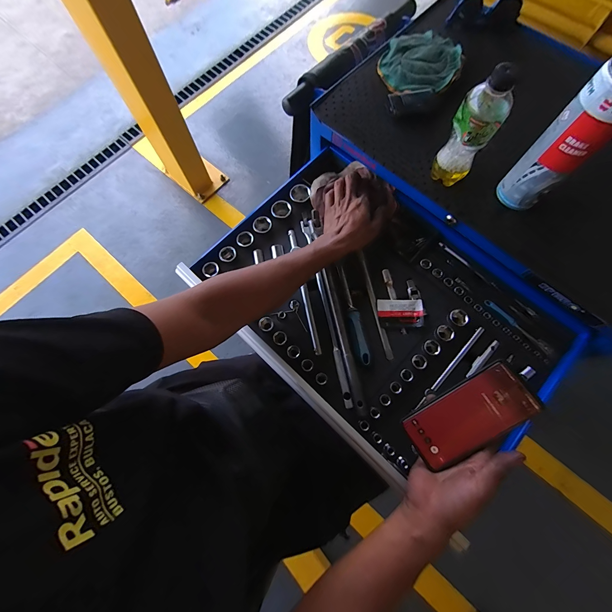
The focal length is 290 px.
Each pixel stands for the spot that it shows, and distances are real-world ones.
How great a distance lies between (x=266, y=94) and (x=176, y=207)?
1.017 m

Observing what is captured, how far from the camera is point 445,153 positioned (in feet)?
1.526

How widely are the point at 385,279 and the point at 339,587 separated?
449mm

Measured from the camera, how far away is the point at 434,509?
35.2 centimetres

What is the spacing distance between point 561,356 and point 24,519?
0.673 metres

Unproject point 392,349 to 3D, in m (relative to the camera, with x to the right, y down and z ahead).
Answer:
(0.150, 0.075, 0.499)

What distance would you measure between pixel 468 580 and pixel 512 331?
1599 mm

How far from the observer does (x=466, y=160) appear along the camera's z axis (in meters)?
0.451

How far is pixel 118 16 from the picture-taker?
113.6cm

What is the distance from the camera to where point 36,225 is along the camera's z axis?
1584 millimetres

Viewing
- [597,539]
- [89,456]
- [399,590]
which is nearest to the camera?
[89,456]

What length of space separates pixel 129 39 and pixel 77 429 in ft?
5.524

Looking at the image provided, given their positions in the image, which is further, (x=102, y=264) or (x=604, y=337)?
(x=102, y=264)

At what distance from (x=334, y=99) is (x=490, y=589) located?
6.217 feet

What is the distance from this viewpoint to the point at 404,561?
13.73 inches

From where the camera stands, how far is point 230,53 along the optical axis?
6.752 feet

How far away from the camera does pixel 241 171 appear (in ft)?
5.751

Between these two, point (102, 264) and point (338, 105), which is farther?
point (102, 264)

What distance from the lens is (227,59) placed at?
2.077 m

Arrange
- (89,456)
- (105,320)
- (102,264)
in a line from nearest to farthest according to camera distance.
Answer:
(89,456) → (105,320) → (102,264)

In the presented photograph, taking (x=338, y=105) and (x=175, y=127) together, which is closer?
(x=338, y=105)

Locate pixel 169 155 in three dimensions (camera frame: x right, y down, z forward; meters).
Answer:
(-0.766, -0.848, 1.628)

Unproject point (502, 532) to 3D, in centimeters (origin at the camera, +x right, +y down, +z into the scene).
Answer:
(93.6, 108.1, 137.8)
